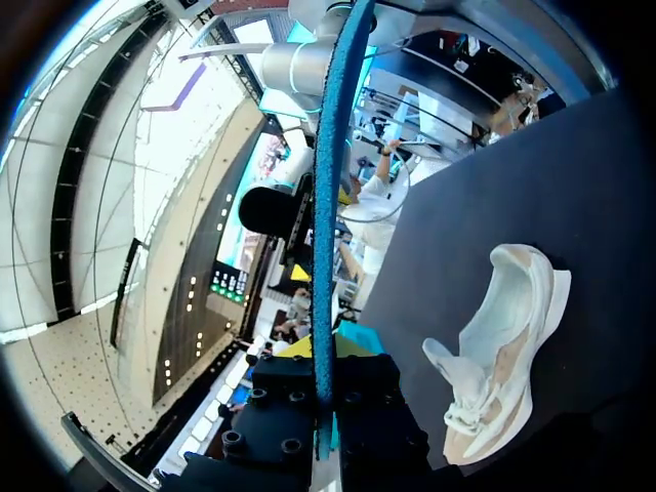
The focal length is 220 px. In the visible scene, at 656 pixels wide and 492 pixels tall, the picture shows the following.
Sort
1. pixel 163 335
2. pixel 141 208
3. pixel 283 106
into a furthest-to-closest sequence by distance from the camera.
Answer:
1. pixel 163 335
2. pixel 141 208
3. pixel 283 106

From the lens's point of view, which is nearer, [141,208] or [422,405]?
[422,405]

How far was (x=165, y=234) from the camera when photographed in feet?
13.594

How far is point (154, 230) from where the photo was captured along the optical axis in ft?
12.404

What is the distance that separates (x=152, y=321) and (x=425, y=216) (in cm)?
607.9

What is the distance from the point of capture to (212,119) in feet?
13.503

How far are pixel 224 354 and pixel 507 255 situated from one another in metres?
8.104

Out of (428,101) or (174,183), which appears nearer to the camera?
(428,101)

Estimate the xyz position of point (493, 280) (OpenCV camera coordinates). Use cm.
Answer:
(20.2, 3.5, 20.3)

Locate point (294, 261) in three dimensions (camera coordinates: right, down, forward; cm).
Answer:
(-4.3, 1.5, 29.3)

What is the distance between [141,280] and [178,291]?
1.386 meters

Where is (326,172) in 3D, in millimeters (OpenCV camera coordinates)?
(0, -23, 61)

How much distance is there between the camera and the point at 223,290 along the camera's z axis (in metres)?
6.392

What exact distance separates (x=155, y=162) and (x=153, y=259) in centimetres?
224.2

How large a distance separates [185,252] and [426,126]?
587.6 centimetres

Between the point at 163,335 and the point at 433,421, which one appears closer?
the point at 433,421

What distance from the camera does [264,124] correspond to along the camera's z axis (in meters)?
5.754

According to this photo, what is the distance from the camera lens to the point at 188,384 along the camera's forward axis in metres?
5.120

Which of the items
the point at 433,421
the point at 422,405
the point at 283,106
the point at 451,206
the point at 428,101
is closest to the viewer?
the point at 433,421

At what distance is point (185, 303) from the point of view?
531.2cm

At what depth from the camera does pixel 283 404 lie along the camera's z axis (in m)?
0.062

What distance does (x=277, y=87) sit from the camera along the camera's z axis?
35.2 centimetres

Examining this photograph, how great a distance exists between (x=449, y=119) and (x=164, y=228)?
5604mm
